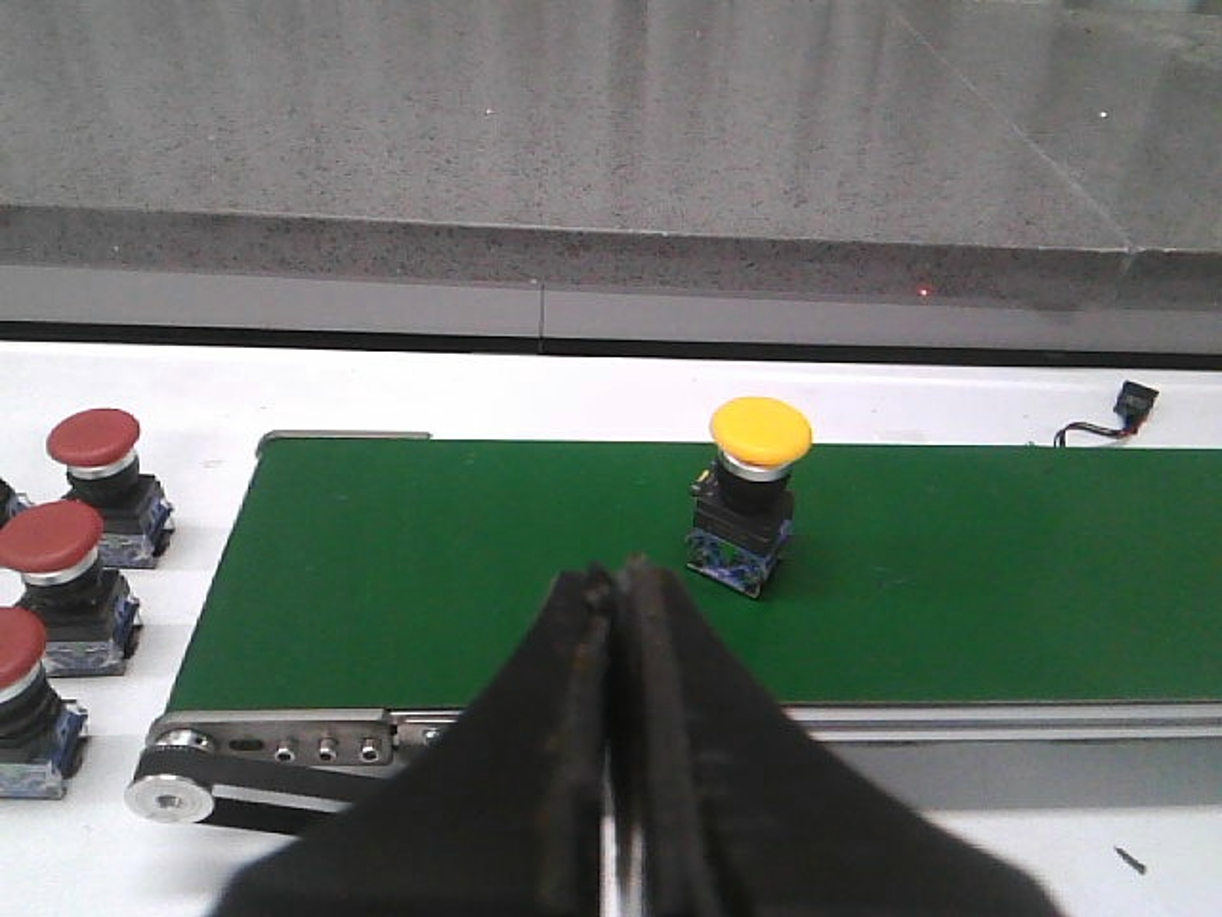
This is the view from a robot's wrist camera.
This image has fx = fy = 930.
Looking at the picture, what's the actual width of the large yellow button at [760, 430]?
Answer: 0.037 m
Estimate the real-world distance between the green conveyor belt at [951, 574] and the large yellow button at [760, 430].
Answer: 0.118 m
